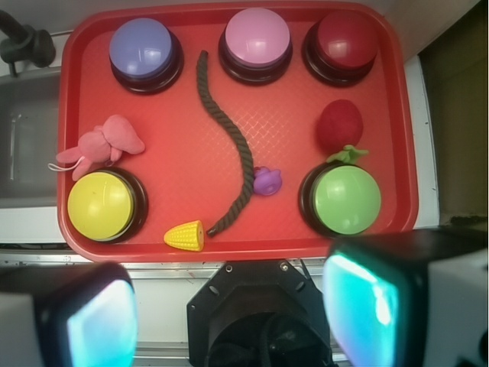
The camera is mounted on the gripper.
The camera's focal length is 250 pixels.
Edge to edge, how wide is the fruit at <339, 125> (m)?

Around 0.049 metres, I'd say.

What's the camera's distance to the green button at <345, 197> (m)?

I'd say 0.253 metres.

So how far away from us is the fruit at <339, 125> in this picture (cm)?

Somewhere near 25.8 centimetres.

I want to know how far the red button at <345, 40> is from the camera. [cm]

It's 26.6 centimetres away.

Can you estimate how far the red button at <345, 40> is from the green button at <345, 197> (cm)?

Looks like 17.3 centimetres.

